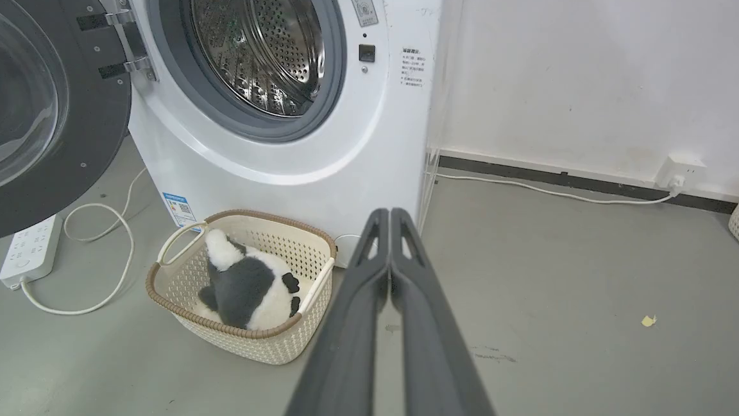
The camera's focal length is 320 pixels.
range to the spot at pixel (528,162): 96 centimeters.
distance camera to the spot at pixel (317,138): 53 centimeters.
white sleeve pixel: Not in view.
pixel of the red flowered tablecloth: Not in view.
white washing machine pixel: (332,164)
